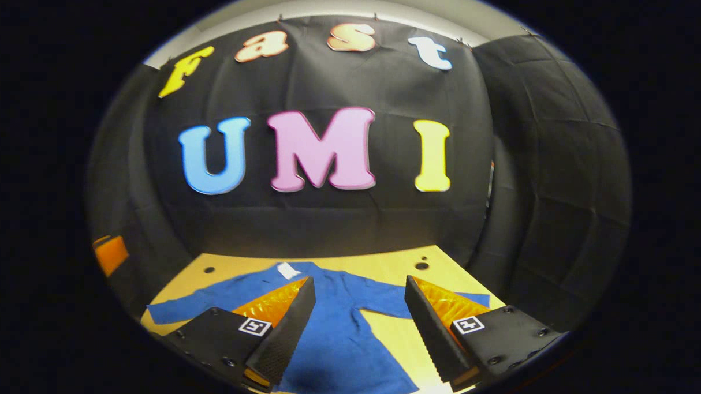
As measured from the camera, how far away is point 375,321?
367 mm

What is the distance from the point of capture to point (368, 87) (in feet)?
1.933

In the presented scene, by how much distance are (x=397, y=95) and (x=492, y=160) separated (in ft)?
1.905

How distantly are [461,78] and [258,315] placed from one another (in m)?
1.128

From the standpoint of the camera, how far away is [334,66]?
0.555 m

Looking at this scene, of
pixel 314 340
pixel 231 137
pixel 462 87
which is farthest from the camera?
pixel 462 87

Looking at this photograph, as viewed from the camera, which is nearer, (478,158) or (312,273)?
(312,273)

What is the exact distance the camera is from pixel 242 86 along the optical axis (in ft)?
1.681

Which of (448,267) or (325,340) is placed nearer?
(325,340)

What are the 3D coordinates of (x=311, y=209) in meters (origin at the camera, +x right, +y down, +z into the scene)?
(-0.139, 0.049, 0.651)

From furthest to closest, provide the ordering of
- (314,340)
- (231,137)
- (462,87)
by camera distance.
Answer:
(462,87) → (231,137) → (314,340)

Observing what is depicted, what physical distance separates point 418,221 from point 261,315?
71.7 centimetres

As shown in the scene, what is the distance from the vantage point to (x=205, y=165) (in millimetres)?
547

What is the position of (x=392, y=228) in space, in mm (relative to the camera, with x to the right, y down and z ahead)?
(167, 139, 708)

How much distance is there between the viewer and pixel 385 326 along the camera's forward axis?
0.346 m

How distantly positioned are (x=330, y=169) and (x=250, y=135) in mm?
330

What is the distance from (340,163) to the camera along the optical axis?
616 millimetres

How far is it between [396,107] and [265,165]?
1.785ft

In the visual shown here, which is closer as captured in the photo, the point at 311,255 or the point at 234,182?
the point at 234,182

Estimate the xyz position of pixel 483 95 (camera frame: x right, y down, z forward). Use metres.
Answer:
(0.698, -0.622, 0.650)

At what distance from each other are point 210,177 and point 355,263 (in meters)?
0.683

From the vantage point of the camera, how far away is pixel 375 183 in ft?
2.121

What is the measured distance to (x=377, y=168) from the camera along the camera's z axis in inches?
25.04
